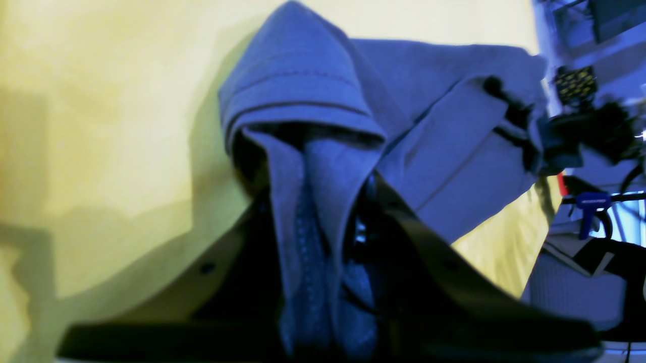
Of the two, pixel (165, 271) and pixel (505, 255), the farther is pixel (505, 255).
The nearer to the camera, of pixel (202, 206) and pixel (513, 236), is pixel (202, 206).
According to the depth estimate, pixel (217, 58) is 12.2 cm from the camera.
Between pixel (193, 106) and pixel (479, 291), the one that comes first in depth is pixel (479, 291).
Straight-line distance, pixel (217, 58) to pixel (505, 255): 35.0 cm.
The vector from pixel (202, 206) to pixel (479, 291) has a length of 10.1 cm.
